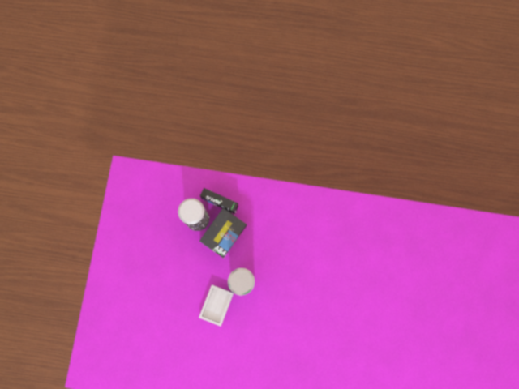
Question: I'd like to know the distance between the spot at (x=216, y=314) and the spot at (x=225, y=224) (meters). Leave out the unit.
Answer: 0.200

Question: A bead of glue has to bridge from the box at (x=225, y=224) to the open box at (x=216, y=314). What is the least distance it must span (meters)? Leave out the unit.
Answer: 0.063

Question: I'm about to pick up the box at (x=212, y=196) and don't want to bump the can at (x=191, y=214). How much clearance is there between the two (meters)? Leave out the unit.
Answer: 0.019

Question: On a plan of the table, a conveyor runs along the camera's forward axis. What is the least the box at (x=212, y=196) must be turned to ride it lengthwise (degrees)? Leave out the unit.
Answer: 69

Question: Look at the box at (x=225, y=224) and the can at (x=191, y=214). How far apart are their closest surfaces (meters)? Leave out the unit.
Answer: 0.009

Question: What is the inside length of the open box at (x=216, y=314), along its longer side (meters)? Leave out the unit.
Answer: 0.066

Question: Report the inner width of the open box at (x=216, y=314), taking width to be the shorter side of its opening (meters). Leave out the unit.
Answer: 0.042

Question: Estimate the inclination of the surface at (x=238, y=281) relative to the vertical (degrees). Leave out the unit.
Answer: 90

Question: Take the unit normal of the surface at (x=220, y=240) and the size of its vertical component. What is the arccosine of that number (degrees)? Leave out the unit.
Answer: 0

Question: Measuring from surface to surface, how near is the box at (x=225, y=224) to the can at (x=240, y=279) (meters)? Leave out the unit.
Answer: 0.042

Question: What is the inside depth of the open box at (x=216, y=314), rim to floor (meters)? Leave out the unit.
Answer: 0.015

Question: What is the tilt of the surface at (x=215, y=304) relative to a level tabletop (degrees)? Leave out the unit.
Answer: 0

